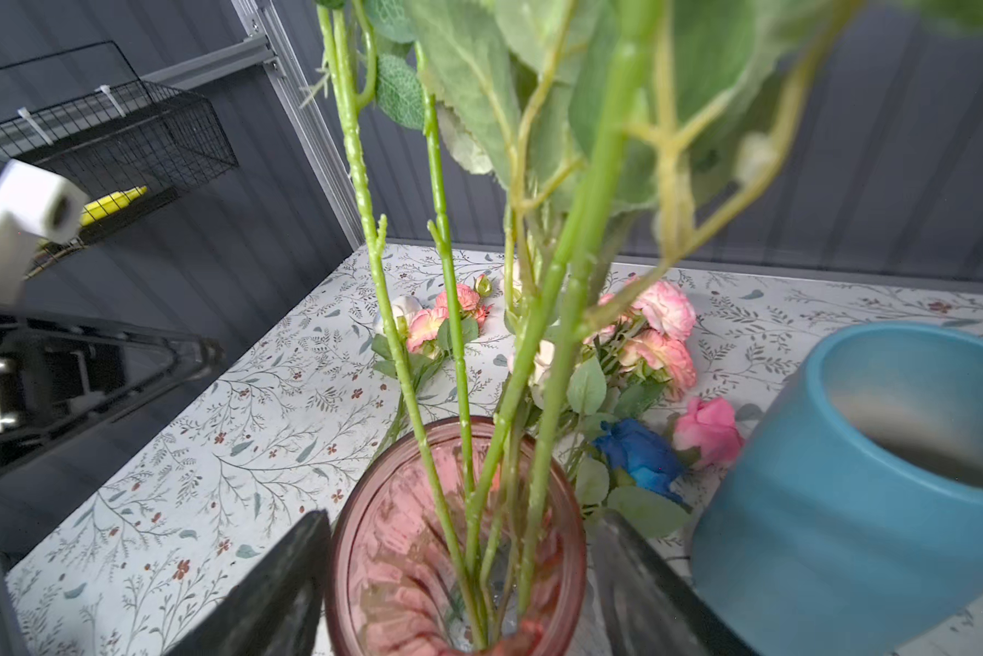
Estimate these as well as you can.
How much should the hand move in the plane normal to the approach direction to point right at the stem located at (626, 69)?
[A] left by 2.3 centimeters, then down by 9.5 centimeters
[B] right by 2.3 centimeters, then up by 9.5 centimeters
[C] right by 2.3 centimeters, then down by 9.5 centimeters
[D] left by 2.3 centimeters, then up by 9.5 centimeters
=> B
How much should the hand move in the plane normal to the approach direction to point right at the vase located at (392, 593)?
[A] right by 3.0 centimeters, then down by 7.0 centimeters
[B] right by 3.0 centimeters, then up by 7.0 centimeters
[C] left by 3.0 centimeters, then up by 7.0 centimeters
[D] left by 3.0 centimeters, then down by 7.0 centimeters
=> D
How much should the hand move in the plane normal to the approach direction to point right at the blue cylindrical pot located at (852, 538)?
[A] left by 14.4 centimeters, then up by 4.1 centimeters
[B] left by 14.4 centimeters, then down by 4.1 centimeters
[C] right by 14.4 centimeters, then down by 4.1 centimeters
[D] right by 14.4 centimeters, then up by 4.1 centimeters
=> C
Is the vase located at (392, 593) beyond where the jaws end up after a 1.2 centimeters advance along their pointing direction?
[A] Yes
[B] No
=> A
